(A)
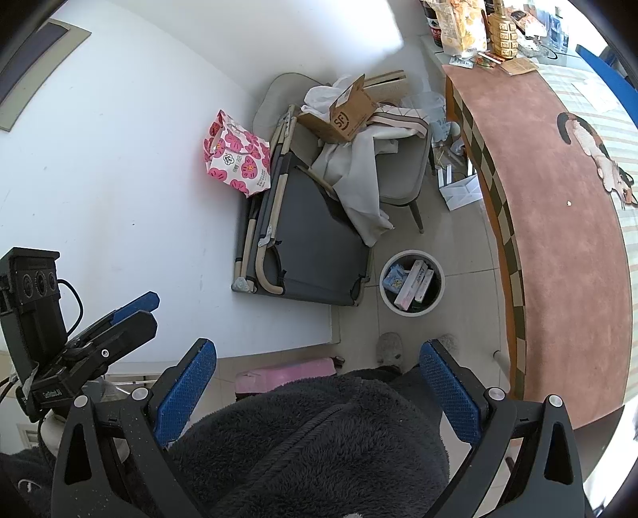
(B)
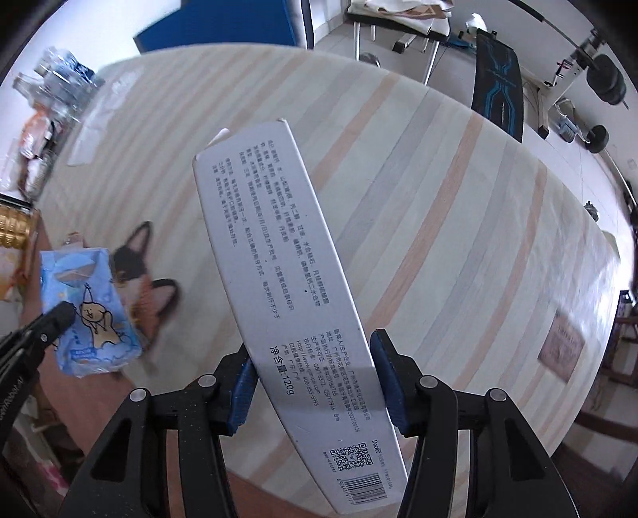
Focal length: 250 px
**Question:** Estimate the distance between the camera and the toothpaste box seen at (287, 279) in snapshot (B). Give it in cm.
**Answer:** 9.1 cm

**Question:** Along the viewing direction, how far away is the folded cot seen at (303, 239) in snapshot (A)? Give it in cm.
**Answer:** 75.7 cm

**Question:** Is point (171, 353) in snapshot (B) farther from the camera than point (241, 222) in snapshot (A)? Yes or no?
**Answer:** No

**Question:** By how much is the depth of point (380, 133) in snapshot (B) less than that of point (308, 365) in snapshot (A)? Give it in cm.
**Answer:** 77.7 cm

